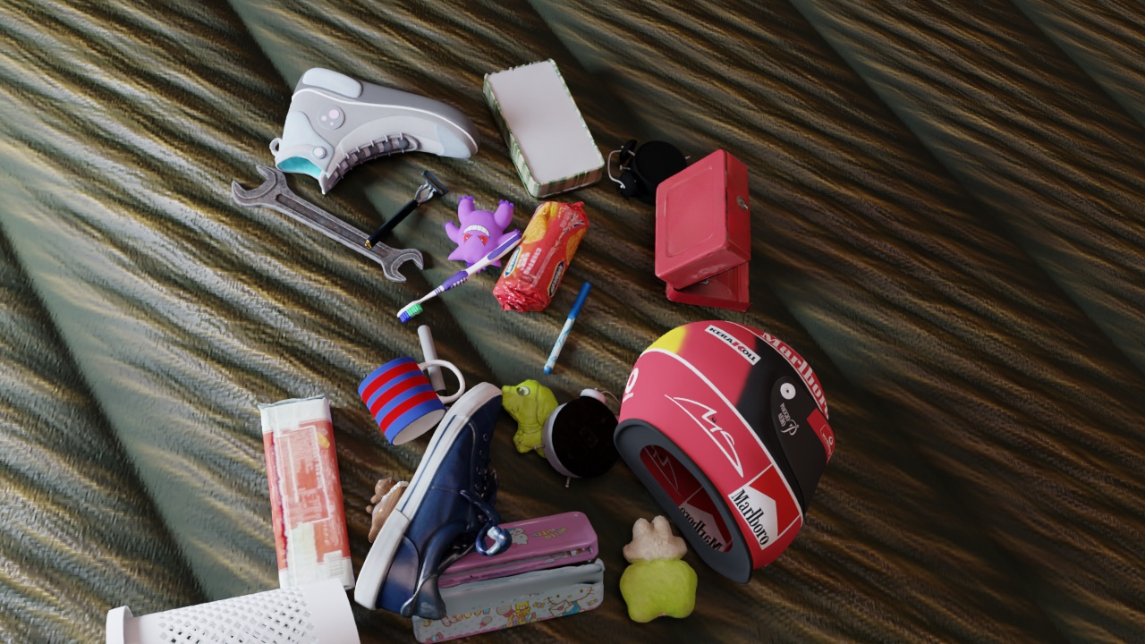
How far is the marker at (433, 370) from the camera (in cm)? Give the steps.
Opposite edges: (422, 325), (440, 394)
Physical size across the view ≈ 8.8 cm
Apparent size = √((440 - 422)² + (394 - 325)²) = 71 px
Focal length ≈ 820 px
Distance = focal length × physical size / apparent size = 820 × 8.8 / 71 = 101.6 cm
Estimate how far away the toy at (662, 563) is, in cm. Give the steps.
Opposite edges: (658, 515), (658, 617)
Physical size across the view ≈ 11.8 cm
Apparent size = 617 - 515 = 102 px
Distance = focal length × physical size / apparent size = 820 × 11.8 / 102 = 94.9 cm
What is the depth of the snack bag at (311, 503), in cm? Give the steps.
Opposite edges: (294, 398), (316, 580)
Physical size across the view ≈ 20.6 cm
Apparent size = √((316 - 294)² + (580 - 398)²) = 183 px
Distance = focal length × physical size / apparent size = 820 × 20.6 / 183 = 92.3 cm
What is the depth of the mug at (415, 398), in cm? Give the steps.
Opposite edges: (374, 420), (458, 369)
Physical size across the view ≈ 11.6 cm
Apparent size = √((458 - 374)² + (420 - 369)²) = 98 px
Distance = focal length × physical size / apparent size = 820 × 11.6 / 98 = 97.1 cm
